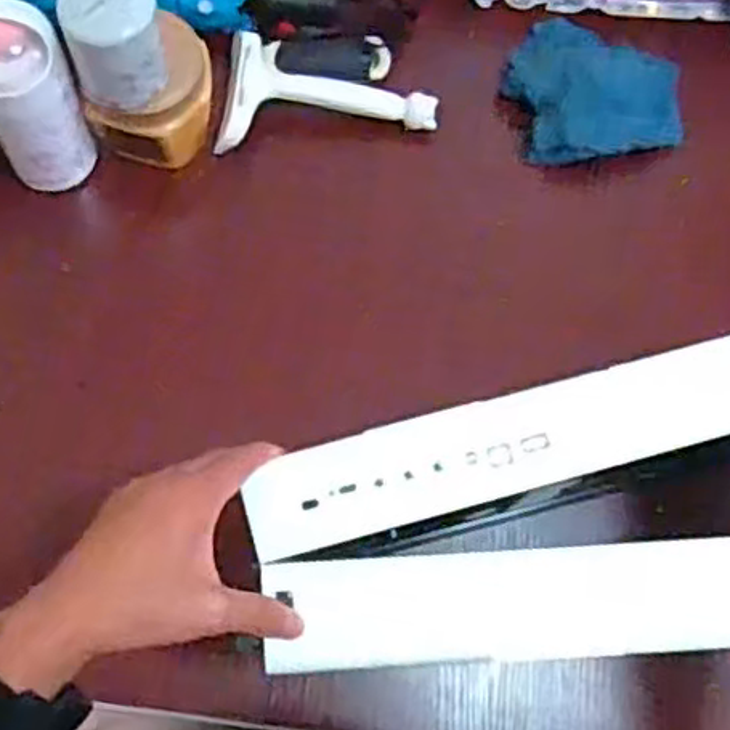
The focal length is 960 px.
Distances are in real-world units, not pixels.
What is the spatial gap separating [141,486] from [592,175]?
1.676 ft

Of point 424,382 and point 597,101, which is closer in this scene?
point 597,101

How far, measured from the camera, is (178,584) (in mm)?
460

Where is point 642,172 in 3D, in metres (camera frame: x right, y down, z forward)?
(0.234, -0.164, 0.834)

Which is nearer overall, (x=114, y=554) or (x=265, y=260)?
(x=114, y=554)

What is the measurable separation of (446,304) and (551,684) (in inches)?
12.36

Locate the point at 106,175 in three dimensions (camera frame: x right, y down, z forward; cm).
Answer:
(-21.6, -15.8, 78.1)

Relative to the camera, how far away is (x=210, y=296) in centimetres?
80.9

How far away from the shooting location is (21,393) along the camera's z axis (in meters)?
0.760

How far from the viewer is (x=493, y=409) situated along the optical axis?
0.561 metres

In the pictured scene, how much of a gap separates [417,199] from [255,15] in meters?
0.205

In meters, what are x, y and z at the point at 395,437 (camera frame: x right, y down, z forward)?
(0.016, 0.040, 0.551)

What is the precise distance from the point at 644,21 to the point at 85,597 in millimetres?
688

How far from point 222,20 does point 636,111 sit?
34.3 centimetres

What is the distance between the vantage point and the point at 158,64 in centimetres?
65.7

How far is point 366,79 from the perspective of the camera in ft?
2.591

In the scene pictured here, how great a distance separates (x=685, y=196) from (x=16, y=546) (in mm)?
622

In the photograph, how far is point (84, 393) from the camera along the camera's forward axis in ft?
2.562

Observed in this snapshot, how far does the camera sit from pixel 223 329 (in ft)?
2.670

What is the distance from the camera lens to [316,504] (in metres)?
0.532

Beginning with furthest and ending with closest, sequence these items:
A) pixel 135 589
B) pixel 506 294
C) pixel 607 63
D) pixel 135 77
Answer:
pixel 506 294 > pixel 607 63 > pixel 135 77 > pixel 135 589

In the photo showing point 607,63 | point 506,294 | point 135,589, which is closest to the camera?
point 135,589

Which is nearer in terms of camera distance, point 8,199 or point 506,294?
point 8,199
